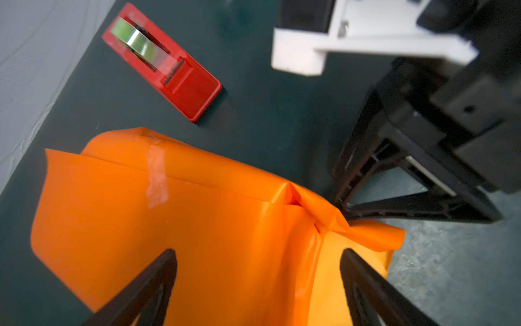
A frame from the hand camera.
so is the red tape dispenser at pixel (176, 75) left of the tool tip or what
yes
Looking at the wrist camera feed, what's the up/down separation between the red tape dispenser at pixel (176, 75) and the gripper's pointing line?
up by 3.0 inches
In the approach direction, what's the distance between the fingertips and the red tape dispenser at pixel (176, 75)?
around 5.7 inches
